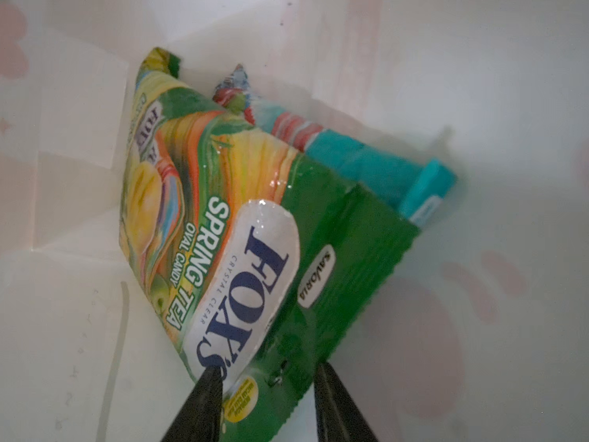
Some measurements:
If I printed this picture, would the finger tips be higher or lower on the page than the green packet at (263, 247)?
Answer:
lower
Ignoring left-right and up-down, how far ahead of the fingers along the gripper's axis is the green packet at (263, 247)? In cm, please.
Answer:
approx. 1.5 cm
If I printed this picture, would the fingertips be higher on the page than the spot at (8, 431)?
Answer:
yes
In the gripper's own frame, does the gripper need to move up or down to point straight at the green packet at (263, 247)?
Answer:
up
